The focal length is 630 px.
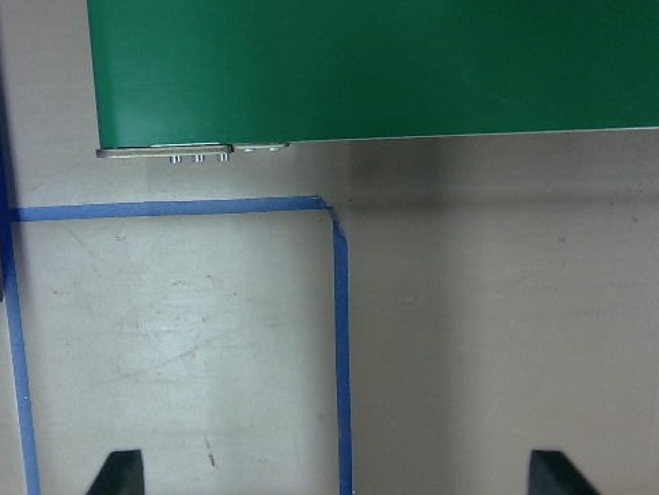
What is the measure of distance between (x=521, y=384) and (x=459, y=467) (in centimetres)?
8.0

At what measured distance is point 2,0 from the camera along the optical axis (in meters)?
0.41

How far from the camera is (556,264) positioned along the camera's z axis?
1.537 feet

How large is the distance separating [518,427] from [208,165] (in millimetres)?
304

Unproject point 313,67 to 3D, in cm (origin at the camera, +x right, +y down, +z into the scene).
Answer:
(-1.0, -10.5, 36.5)

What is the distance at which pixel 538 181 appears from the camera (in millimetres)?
456

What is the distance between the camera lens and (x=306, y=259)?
456 millimetres

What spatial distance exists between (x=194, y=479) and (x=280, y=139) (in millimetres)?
276

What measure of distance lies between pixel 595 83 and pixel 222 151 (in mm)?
222

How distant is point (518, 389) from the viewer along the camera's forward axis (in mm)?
485

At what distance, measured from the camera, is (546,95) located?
0.38m

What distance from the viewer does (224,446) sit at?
47.8 centimetres

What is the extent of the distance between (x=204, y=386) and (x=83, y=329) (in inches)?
3.87

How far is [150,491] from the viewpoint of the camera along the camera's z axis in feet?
1.58

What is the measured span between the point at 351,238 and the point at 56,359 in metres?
0.23

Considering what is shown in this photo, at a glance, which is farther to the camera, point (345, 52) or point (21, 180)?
point (21, 180)

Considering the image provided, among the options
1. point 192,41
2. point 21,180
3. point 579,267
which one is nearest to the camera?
point 192,41

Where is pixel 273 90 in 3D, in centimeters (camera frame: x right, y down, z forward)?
(-3.3, -9.2, 36.5)

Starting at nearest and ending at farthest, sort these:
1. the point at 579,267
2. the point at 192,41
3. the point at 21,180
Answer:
the point at 192,41, the point at 21,180, the point at 579,267

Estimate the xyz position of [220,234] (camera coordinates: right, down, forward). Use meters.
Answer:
(-0.078, -0.009, 0.448)

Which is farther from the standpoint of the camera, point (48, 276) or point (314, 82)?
point (48, 276)

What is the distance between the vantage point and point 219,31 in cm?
35.8

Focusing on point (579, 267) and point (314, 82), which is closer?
point (314, 82)
